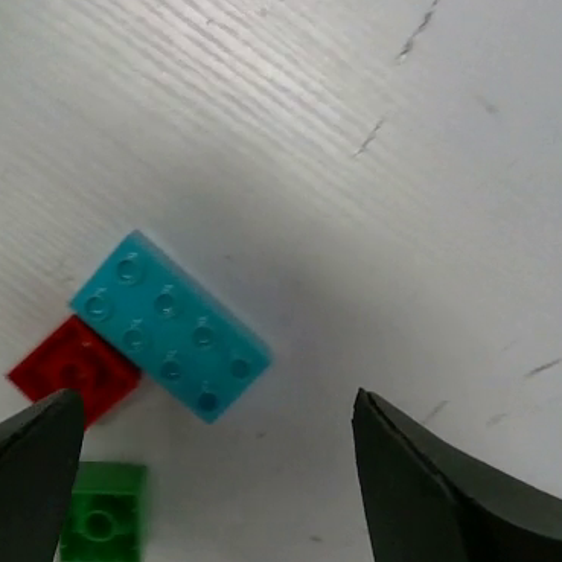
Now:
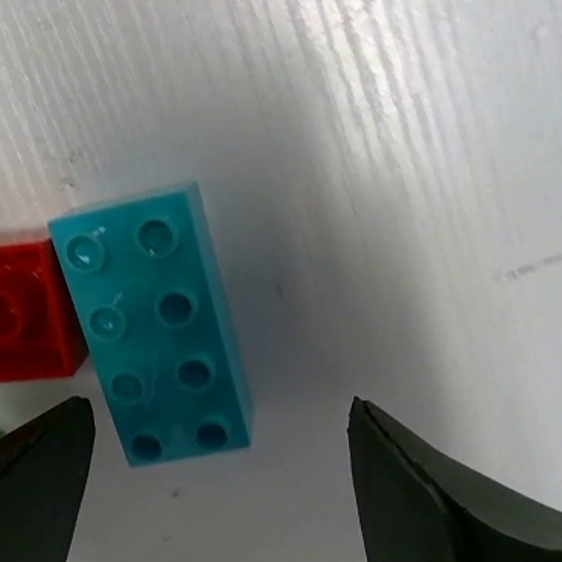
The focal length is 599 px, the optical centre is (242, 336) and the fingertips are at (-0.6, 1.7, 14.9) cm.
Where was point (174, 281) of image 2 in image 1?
[153, 288]
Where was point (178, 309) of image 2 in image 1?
[166, 303]
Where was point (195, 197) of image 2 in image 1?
[138, 235]
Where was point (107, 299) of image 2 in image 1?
[126, 326]
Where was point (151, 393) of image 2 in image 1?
[187, 365]
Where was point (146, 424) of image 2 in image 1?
[198, 387]
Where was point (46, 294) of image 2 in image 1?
[97, 351]
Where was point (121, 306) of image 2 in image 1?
[138, 326]
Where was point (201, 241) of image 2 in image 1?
[156, 256]
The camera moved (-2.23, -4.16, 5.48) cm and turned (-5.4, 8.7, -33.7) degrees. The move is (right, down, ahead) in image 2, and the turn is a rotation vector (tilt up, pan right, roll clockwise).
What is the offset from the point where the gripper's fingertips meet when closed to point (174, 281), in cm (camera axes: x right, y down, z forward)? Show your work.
Match in image 1: (153, 288)
Lens distortion: small
Corrected for the turn = (153, 288) rotated by (5.4, -8.7, 33.7) degrees = (121, 161)
Disparity in y = 161 − 281 = -120 px
Pixels from centre = 161 − 336 = -175 px
Depth = (focal length × move down − pixels from centre × move ahead) ÷ disparity = (599 × (-4.16) − (-175) × 5.48) ÷ (-120) = (-2491.84 − (-959)) ÷ (-120) = -1532.84 ÷ (-120) = 12.8 cm
Right of the camera = (x − centre x) × depth ÷ focal length = (174 − 242) × 12.8 ÷ 599 = -1.5 cm
Down from the camera = (y − centre y) × depth ÷ focal length = (281 − 336) × 12.8 ÷ 599 = -1.2 cm
Offset = (right, down, depth) − fingertips = (-1.5, -1.2, 12.8) − (-0.6, 1.7, 14.9) = (-0.9, -2.9, -2.1) cm
If I closed now, would that point be between the fingertips? no
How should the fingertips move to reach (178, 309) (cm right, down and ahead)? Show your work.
Match in image 1: (166, 303)
Lens distortion: small
Corrected for the turn = (166, 303) rotated by (5.4, -8.7, 33.7) degrees = (124, 182)
Disparity in y = 182 − 309 = -127 px
Pixels from centre = 182 − 336 = -154 px
Depth = (focal length × move down − pixels from centre × move ahead) ÷ disparity = (599 × (-4.16) − (-154) × 5.48) ÷ (-127) = (-2491.84 − (-843.92)) ÷ (-127) = -1647.92 ÷ (-127) = 13.0 cm
Right of the camera = (x − centre x) × depth ÷ focal length = (178 − 242) × 13.0 ÷ 599 = -1.4 cm
Down from the camera = (y − centre y) × depth ÷ focal length = (309 − 336) × 13.0 ÷ 599 = -0.6 cm
Offset = (right, down, depth) − fingertips = (-1.4, -0.6, 13.0) − (-0.6, 1.7, 14.9) = (-0.8, -2.3, -1.9) cm
If I closed now, would that point be between the fingertips? no
